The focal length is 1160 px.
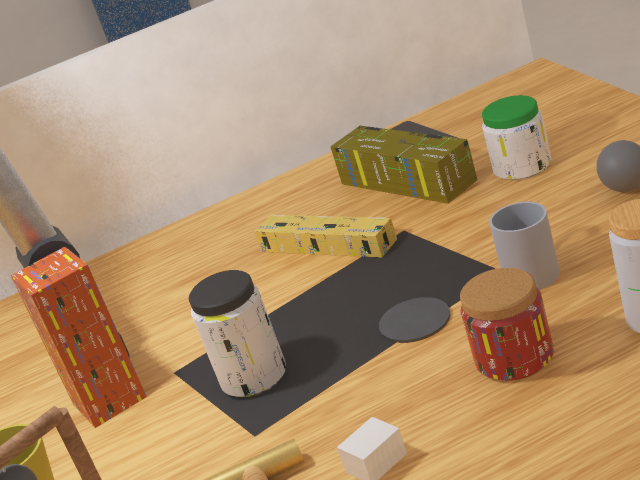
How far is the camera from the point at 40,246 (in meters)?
1.37

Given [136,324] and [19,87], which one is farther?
[19,87]

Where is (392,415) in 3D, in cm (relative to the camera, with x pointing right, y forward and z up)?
(7.7, 123.8, -18.8)

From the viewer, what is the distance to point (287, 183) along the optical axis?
71.72 inches

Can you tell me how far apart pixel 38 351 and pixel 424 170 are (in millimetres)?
586

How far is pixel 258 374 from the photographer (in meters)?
1.33

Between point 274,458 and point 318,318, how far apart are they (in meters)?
0.29

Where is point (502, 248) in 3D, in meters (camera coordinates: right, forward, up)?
(0.213, 1.351, -0.010)

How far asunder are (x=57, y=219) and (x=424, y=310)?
2.241 ft

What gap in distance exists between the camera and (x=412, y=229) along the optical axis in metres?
1.58

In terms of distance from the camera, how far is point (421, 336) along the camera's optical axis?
52.86 inches

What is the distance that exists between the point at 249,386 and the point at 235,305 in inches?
4.15

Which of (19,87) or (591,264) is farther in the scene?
(19,87)

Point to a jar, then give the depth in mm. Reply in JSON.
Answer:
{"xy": [237, 333], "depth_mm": 1297}

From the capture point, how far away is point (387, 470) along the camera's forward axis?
1.16 metres

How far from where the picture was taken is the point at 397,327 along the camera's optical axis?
1373 millimetres

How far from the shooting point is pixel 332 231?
61.50 inches
